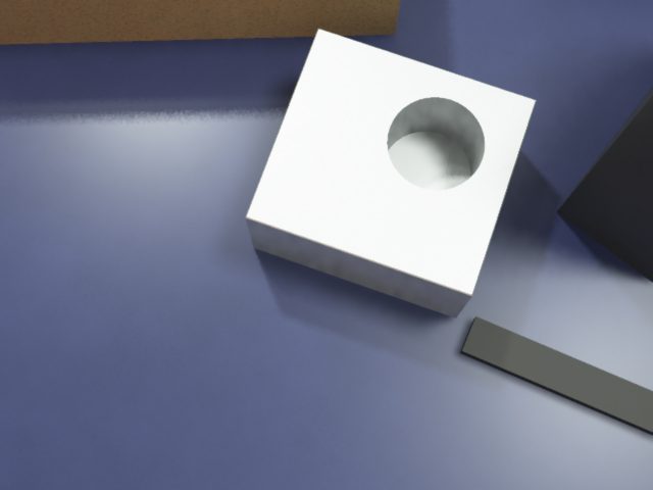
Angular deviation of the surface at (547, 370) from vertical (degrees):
90
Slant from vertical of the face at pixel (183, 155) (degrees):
90
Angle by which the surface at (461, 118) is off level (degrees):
90
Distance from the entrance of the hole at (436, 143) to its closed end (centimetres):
4
